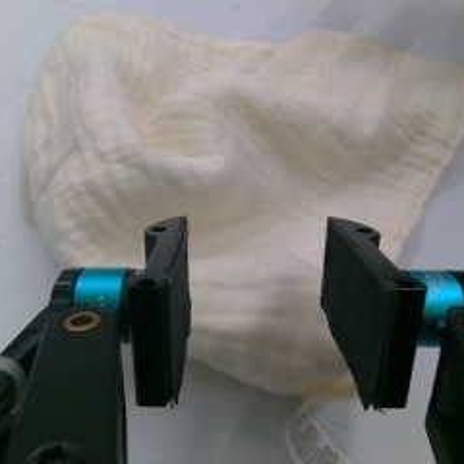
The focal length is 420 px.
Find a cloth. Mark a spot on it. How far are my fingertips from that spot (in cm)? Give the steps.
Where the fingertips would meet: pixel (252, 259), depth ≈ 11.4 cm
Cloth: pixel (260, 138), depth ≈ 20.1 cm
Ahead = object depth − fingertip depth = 20.1 − 11.4 = 8.7 cm
Right of the fingertips ≈ 1.1 cm
Down from the fingertips ≈ -5.2 cm
Straight-line distance = √(ahead² + right² + down²) = √(8.7² + 1.1² + (-5.2)²) = 10.2 cm
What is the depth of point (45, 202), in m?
0.18
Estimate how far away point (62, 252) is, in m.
0.17
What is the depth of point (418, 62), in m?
0.26
